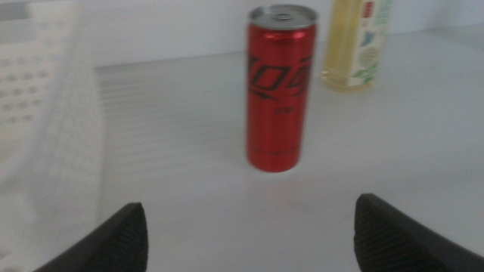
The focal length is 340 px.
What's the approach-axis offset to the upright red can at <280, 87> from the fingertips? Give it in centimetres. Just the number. 16.7
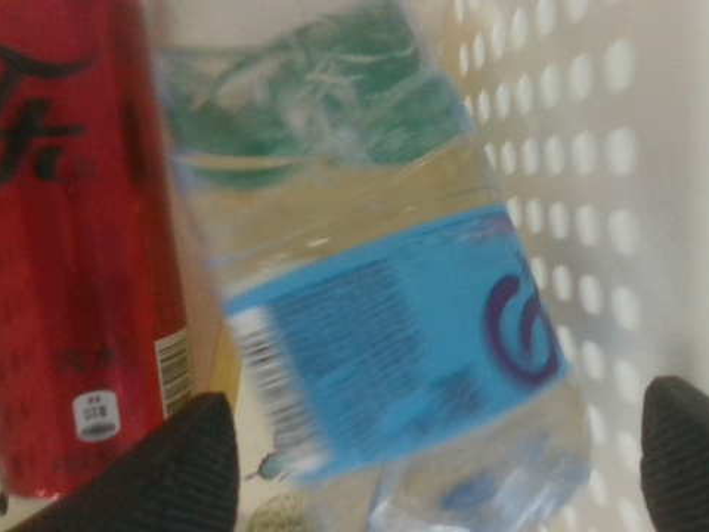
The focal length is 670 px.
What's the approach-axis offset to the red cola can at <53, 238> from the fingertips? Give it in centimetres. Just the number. 5.6
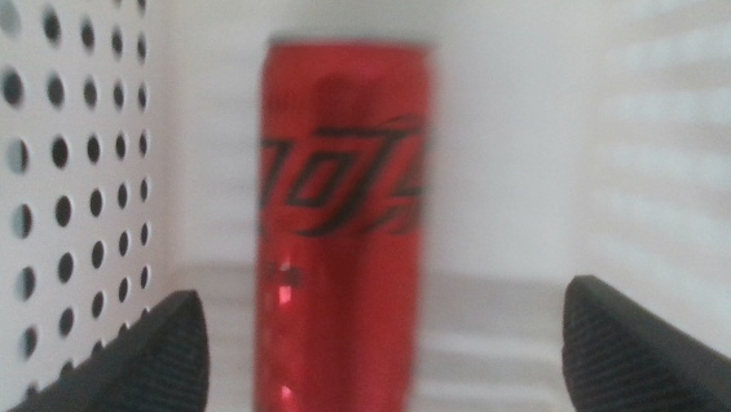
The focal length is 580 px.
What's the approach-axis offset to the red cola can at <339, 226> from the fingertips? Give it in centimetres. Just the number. 6.6
